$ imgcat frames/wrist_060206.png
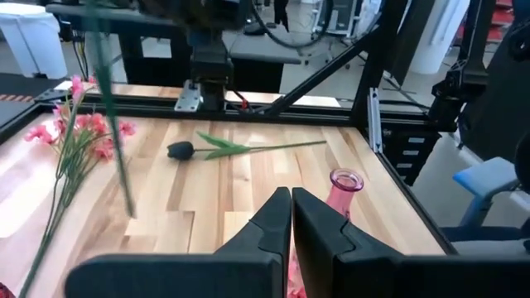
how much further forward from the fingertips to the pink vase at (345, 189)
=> 0.136 metres
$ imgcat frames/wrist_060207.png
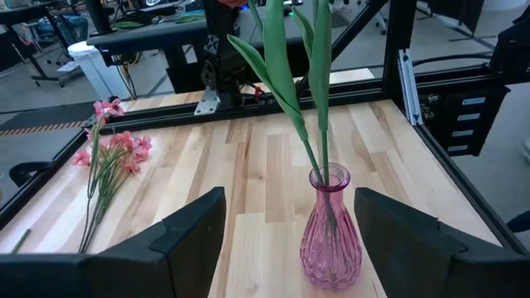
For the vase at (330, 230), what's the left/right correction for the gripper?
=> 0.049 metres right
